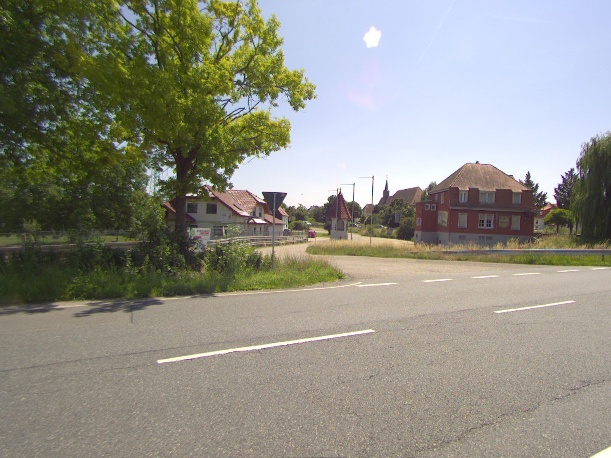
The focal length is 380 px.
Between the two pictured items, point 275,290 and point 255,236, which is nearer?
point 275,290

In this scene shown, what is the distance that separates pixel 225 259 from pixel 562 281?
10291mm

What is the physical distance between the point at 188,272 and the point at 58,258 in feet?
10.6

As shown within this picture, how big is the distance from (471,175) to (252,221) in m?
34.3

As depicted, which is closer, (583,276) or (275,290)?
(275,290)

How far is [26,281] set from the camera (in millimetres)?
7737

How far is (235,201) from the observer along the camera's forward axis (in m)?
52.6

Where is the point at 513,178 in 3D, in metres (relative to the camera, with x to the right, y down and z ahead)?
(32.25, -7.48, 57.08)

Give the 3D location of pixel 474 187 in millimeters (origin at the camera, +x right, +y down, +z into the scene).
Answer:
(25577, -6099, 56086)

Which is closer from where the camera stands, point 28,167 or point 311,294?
point 311,294

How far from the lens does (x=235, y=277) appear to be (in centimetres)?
974

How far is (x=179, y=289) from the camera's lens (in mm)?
8680

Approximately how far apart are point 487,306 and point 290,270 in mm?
5751

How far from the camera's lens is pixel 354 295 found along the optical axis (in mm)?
8377

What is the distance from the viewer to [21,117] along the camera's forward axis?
10.7 metres

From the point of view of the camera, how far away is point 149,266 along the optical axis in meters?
9.38

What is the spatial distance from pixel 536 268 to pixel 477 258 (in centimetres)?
521

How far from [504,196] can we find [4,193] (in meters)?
59.5

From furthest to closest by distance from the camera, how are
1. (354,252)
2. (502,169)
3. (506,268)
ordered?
(502,169)
(354,252)
(506,268)

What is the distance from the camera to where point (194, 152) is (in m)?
14.6

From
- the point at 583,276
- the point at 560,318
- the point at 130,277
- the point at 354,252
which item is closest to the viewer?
the point at 560,318

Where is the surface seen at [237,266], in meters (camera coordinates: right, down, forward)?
(-2.00, 1.06, 11.25)

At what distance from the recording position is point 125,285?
843cm
